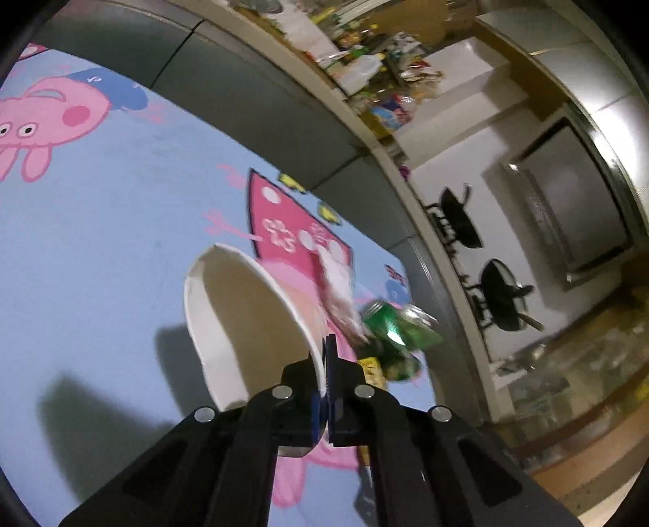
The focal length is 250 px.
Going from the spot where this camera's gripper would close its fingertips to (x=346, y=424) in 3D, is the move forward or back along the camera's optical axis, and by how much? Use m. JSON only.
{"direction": "back", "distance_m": 0.059}

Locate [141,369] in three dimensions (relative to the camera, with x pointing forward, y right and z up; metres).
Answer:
(0.110, -0.104, -0.052)

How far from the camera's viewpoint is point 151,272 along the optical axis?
0.139 m

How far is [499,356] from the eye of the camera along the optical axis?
102.1 centimetres

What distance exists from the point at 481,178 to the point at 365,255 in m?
1.103

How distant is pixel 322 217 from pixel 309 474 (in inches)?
13.60

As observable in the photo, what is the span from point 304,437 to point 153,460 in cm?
4.7

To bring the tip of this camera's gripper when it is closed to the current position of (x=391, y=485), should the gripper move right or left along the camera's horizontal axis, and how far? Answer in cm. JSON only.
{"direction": "right", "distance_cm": 1.7}

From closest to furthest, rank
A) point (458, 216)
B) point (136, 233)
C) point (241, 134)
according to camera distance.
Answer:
point (136, 233)
point (241, 134)
point (458, 216)

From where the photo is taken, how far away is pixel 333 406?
7.9 cm

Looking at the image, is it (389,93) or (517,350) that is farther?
(517,350)

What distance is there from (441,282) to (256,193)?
0.673m

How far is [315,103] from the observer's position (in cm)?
56.5

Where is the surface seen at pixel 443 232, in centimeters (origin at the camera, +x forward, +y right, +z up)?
(94.7, 51.7, 19.6)

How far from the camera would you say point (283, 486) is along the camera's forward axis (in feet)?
0.462

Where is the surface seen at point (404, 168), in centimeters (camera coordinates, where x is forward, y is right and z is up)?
(105.1, 39.5, 52.8)

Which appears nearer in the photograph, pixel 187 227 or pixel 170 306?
pixel 170 306

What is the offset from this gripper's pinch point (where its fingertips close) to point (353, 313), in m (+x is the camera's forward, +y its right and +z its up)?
(0.144, 0.036, -0.004)

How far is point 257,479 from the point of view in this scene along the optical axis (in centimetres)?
4.3

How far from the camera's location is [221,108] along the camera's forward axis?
1.498 feet

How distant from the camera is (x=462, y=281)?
80.0 centimetres

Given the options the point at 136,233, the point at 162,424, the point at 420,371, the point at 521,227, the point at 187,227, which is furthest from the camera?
the point at 521,227

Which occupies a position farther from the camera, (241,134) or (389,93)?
(389,93)

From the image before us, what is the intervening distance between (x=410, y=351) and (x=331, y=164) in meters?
0.795

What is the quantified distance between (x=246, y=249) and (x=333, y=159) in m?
0.762

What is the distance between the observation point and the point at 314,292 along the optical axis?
0.906 ft

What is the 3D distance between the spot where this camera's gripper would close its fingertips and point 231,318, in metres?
0.050
